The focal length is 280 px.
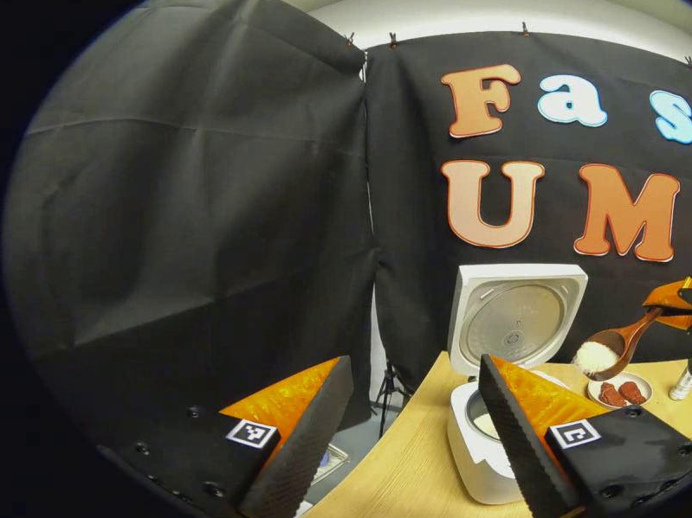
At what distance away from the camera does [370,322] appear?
3.579 ft

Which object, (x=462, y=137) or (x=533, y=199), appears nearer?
(x=533, y=199)

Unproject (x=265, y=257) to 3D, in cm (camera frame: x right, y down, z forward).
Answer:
(-20.2, -0.3, 67.0)

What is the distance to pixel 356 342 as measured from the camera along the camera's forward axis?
103.8 cm

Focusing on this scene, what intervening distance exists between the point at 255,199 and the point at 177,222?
0.678ft

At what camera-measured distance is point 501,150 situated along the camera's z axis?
66.3 centimetres

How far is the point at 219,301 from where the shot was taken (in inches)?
22.81

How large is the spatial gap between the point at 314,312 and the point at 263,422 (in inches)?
29.61

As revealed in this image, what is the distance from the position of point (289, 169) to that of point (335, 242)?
300 mm

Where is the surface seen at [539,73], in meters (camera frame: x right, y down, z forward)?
(0.556, -0.680, 0.519)

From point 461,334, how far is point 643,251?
26.14 inches

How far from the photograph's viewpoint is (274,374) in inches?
27.99

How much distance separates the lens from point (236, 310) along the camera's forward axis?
61.6cm

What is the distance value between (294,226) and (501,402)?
2.275 ft

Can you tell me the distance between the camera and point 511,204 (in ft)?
2.231

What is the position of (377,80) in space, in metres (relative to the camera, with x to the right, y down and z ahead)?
(0.072, -0.785, 0.871)

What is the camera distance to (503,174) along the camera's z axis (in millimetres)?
675

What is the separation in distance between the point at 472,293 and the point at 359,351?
2.673ft

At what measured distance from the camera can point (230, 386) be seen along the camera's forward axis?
1.957 feet

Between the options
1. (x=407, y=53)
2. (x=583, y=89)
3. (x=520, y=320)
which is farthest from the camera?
(x=407, y=53)

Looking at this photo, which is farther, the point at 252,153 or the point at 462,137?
the point at 462,137

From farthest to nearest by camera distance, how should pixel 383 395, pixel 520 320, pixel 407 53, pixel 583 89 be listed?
pixel 383 395
pixel 407 53
pixel 583 89
pixel 520 320
